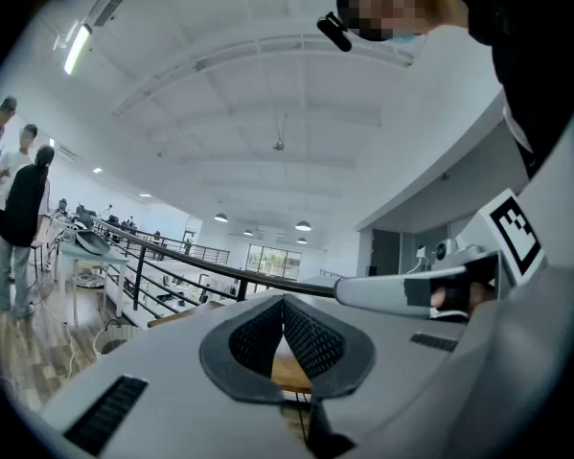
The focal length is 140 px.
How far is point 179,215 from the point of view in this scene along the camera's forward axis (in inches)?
214.44

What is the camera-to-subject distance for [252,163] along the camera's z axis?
390.0 cm

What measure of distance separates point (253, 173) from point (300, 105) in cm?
279.4

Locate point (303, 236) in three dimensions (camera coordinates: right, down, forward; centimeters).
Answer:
(81.1, 33.4, 711.6)

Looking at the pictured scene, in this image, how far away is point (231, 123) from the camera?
2470 millimetres

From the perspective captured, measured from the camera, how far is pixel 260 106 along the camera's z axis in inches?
83.90

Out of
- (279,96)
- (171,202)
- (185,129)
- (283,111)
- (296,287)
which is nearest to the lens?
(296,287)

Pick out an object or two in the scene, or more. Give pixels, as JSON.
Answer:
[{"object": "basket", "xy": [101, 339]}]

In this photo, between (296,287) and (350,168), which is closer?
(296,287)

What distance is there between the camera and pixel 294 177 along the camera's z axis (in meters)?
4.40

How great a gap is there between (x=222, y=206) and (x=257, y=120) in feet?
16.42

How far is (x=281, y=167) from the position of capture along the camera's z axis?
3.94 meters

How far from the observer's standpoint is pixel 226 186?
5172mm

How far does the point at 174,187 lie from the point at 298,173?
13.865 ft

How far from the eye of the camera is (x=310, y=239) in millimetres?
7090

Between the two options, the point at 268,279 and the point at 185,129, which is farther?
the point at 185,129

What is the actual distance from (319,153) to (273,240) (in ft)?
15.18

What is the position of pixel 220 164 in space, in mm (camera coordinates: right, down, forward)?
(-2089, -2076, 4070)
